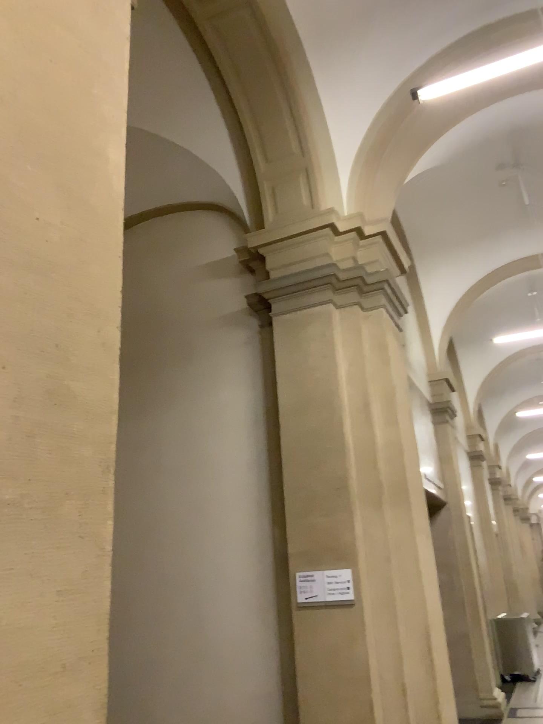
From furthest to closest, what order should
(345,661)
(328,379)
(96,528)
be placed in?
(328,379) → (345,661) → (96,528)

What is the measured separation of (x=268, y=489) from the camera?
16.2 ft

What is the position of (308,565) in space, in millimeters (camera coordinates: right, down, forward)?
(262, 1512, 4449)

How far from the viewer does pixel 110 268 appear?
164cm

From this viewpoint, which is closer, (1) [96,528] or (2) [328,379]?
(1) [96,528]

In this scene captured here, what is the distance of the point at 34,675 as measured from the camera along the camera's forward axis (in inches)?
45.6

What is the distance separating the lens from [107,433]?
1482 mm

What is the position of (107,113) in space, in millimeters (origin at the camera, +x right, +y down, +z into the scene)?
(-490, -733, 1796)

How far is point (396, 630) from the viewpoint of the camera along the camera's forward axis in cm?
432

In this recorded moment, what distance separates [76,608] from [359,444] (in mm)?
3626

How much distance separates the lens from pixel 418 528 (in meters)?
4.59

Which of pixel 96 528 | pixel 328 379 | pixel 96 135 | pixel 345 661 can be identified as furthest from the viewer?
pixel 328 379

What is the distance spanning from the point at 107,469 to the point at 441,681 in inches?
149

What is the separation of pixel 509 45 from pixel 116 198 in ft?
8.95

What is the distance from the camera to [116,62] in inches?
74.2

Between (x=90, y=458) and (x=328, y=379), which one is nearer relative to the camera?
(x=90, y=458)

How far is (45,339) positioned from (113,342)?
24 centimetres

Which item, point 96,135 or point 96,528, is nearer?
point 96,528

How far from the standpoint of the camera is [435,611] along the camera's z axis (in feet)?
14.5

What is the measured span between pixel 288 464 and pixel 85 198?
3.45 metres

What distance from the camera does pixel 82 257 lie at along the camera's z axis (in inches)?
60.6

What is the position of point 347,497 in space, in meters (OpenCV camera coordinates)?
(0.57, 1.04, 4.57)

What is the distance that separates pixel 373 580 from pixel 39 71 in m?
3.93
